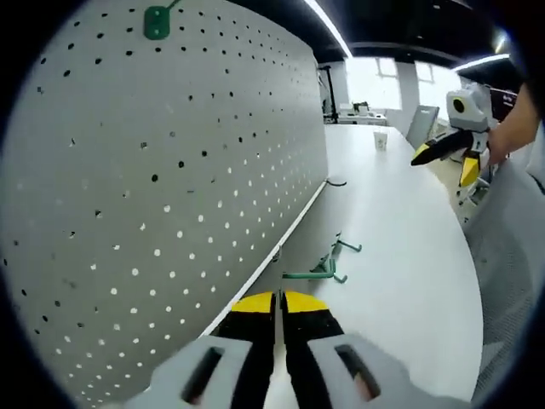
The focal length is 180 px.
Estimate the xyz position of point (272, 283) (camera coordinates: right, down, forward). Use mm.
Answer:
(-3, 102, 233)

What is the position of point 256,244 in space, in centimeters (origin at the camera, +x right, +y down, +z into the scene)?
(-2.5, 4.9, 23.8)

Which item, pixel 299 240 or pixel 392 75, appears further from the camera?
pixel 392 75

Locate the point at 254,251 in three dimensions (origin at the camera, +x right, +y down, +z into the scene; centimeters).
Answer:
(-2.8, 5.7, 23.4)

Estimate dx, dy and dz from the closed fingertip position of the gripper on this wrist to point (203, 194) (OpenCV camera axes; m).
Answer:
(-0.062, -0.063, 0.029)

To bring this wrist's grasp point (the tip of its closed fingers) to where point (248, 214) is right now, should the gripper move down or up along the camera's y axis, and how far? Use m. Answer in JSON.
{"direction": "up", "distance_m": 0.044}

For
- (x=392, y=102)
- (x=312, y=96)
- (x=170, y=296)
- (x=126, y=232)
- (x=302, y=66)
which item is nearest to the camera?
(x=126, y=232)

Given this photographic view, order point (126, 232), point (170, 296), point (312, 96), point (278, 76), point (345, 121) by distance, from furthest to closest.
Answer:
point (345, 121), point (312, 96), point (278, 76), point (170, 296), point (126, 232)

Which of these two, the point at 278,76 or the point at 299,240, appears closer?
the point at 278,76

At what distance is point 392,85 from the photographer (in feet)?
11.661

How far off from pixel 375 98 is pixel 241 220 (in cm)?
580.5

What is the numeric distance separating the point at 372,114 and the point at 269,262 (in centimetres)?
386.3

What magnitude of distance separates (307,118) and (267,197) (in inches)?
7.92

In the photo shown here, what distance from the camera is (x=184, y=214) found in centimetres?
13.8

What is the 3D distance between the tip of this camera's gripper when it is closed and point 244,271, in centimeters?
11.0

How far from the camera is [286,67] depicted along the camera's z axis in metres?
0.231

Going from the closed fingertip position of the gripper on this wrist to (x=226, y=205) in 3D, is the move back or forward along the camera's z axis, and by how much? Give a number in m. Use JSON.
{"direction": "forward", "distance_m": 0.057}

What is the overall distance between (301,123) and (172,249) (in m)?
0.292

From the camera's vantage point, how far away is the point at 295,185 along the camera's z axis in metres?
0.318

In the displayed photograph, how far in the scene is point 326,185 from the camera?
46.6 cm

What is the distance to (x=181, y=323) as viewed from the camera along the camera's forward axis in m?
0.139

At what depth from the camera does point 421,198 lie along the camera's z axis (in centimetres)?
33.5

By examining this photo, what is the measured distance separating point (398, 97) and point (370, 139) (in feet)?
16.654

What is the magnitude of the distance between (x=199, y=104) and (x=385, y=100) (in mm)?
5902

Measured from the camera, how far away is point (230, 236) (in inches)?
7.54

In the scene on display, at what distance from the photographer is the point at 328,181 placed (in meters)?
0.479

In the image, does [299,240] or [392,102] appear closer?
[299,240]
